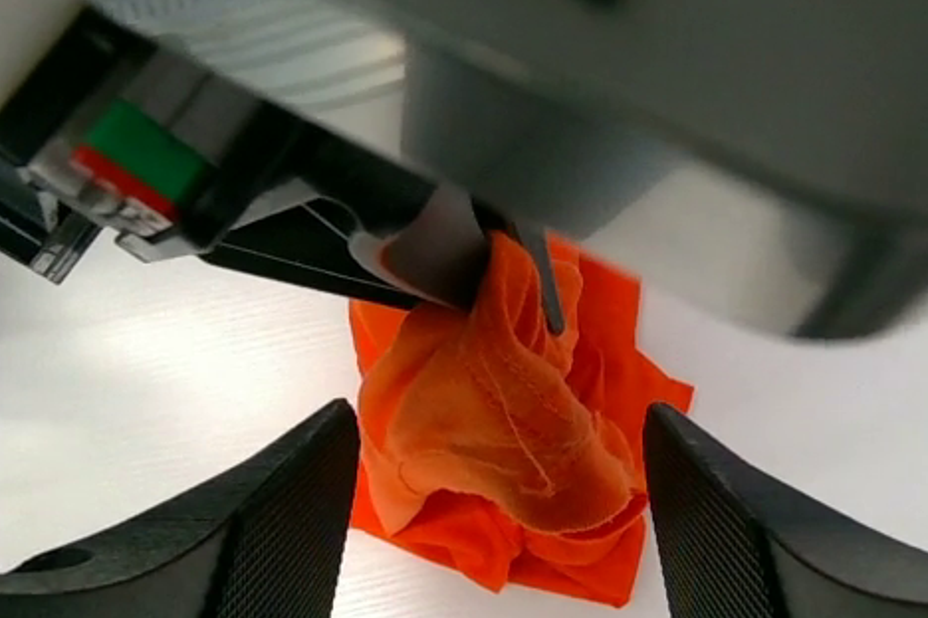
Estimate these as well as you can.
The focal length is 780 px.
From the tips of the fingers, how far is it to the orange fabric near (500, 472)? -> 1.0 centimetres
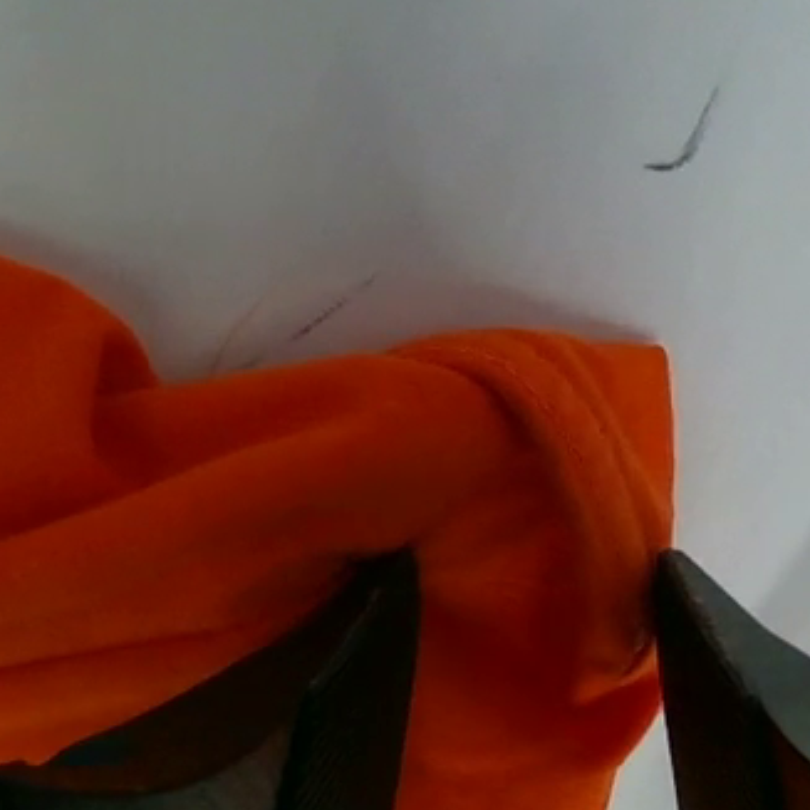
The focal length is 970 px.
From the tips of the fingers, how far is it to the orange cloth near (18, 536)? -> 7.0 centimetres
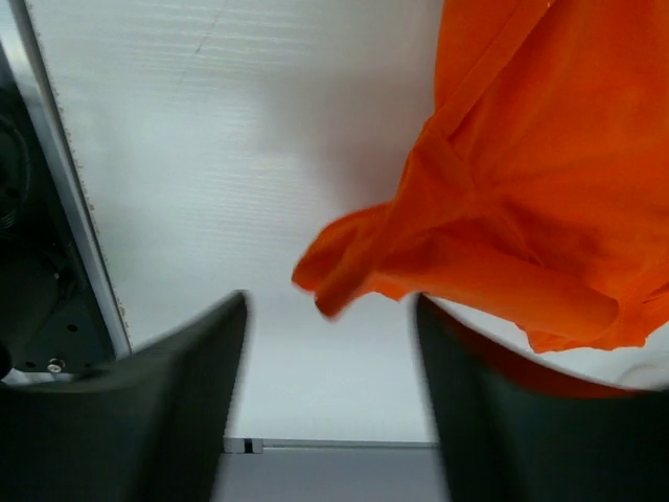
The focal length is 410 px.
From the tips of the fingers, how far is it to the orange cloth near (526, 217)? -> 13.1 centimetres
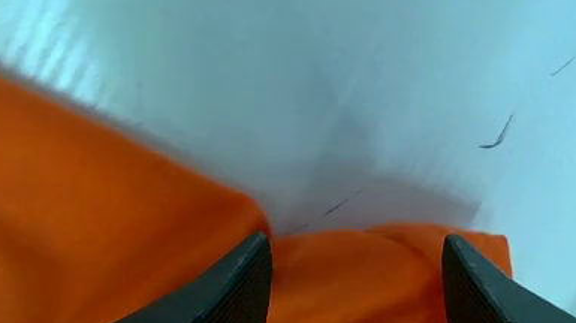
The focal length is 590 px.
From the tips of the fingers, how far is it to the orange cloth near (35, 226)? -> 8.3 centimetres
